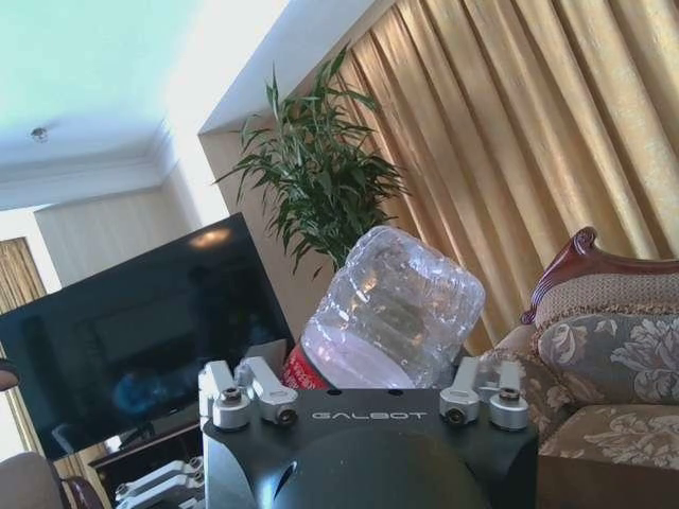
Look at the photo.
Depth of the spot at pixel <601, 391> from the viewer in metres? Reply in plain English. Around 1.24 m.
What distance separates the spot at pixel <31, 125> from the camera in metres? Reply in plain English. Roughly 2.53 m from the viewpoint.
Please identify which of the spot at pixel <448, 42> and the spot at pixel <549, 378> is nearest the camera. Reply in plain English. The spot at pixel <549, 378>, by the look of it.
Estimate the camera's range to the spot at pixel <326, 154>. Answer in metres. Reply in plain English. 2.12 m, roughly.
